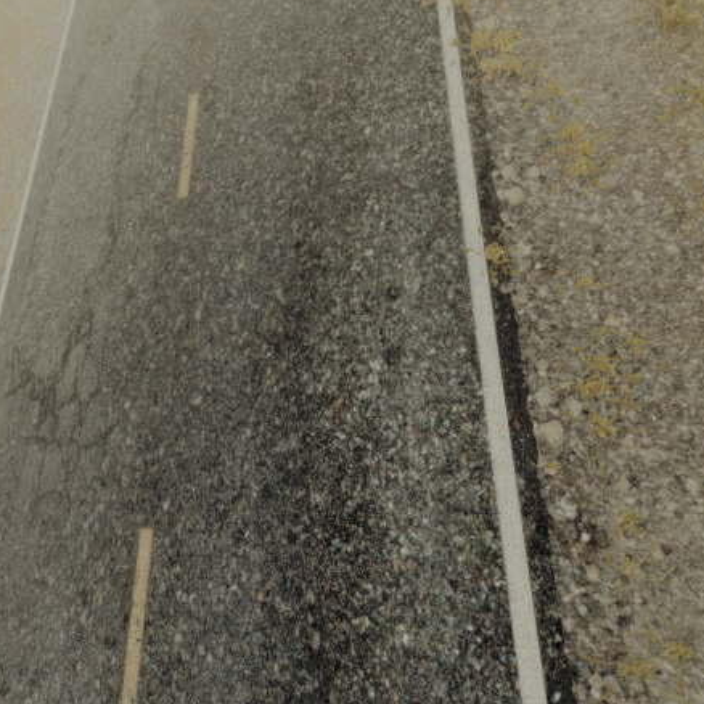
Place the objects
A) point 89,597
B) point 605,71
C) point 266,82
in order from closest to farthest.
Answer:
1. point 605,71
2. point 89,597
3. point 266,82

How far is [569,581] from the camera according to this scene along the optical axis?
422 cm

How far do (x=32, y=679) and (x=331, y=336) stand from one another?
481cm

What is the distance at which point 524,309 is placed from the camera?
4.84 meters

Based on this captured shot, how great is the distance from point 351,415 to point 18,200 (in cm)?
764

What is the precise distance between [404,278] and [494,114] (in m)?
2.09

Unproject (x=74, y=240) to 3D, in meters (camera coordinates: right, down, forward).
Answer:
(-4.16, -1.68, 7.30)

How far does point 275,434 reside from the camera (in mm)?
5200

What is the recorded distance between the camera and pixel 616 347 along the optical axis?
4518 millimetres

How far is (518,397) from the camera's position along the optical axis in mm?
4621

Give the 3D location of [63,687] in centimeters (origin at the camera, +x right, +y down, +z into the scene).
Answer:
(-296, 339, 536)

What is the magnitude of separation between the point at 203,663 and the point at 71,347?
4.17 m

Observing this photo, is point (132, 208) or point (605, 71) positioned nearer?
point (605, 71)

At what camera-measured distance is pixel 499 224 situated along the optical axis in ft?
16.8

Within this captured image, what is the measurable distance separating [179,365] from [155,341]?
537mm

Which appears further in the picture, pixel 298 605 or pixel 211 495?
pixel 211 495

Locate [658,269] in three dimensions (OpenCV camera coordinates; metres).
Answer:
(2.60, -0.73, 4.55)

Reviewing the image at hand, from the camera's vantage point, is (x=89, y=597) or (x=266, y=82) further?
(x=266, y=82)

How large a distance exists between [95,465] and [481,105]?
6.00 m

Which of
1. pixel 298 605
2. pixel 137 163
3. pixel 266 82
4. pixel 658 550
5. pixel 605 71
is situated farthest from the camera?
pixel 137 163

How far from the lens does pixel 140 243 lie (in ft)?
21.9

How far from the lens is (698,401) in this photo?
13.8ft

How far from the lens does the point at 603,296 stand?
15.3ft
